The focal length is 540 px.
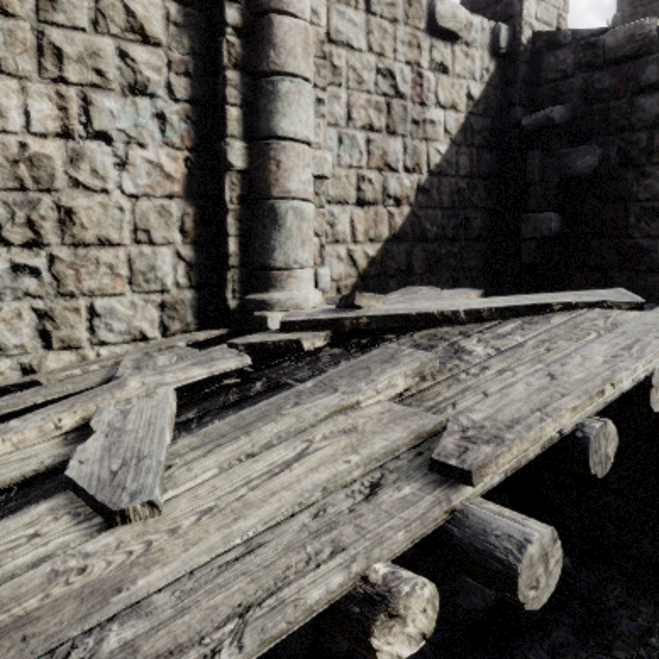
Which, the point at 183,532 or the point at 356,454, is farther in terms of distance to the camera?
the point at 356,454

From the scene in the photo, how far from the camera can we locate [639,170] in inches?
287

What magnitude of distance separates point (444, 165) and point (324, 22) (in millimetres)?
2718

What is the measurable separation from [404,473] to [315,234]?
4452 mm

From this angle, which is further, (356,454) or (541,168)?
(541,168)

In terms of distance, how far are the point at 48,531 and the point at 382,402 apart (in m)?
1.72

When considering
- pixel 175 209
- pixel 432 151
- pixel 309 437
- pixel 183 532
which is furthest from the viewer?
pixel 432 151

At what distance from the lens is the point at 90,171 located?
17.1 feet

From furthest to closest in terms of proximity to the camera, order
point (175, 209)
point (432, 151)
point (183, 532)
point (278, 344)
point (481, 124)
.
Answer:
point (481, 124) > point (432, 151) > point (175, 209) > point (278, 344) > point (183, 532)

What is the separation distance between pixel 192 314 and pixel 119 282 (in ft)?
2.66

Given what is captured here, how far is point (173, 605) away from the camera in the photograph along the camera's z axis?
5.92 feet

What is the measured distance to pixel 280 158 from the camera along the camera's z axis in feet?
18.8

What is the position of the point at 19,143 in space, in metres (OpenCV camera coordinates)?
(-2.65, -1.60, 4.87)

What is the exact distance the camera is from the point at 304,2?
5756 mm

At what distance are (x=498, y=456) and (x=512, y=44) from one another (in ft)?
27.1

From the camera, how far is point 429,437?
2.69 metres

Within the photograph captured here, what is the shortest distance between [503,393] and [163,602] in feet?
6.52

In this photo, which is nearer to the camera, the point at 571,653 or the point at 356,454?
the point at 356,454

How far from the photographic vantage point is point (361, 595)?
1.78m

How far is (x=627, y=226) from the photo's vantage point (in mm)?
7446

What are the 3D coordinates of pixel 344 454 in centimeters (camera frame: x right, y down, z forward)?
(8, 60, 255)

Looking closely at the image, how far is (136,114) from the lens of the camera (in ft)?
17.8

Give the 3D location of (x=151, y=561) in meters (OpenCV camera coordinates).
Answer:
(-0.65, 0.86, 2.03)
